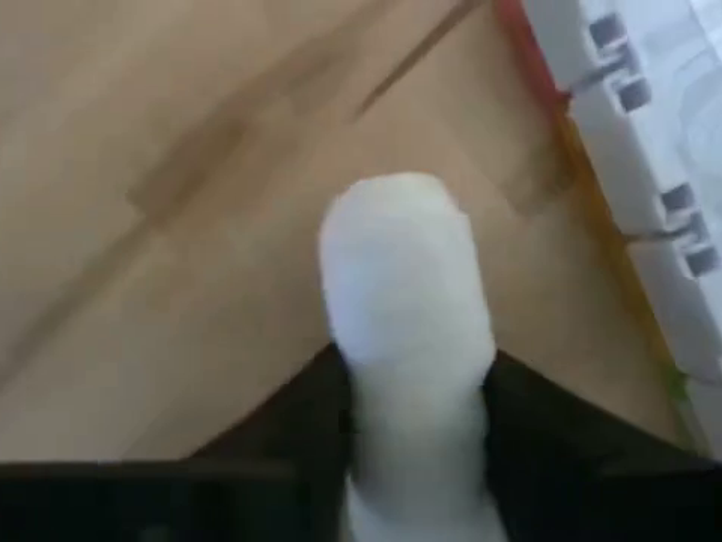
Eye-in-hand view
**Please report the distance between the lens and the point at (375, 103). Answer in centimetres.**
Close to 10.9 centimetres.

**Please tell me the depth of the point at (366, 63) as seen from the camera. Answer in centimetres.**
10.9 centimetres from the camera.

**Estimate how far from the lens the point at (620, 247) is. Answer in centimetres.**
11.1 centimetres.

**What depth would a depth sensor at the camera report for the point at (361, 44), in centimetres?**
The point at (361, 44) sits about 10.8 centimetres away.

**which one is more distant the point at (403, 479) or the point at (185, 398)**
The point at (185, 398) is deeper.

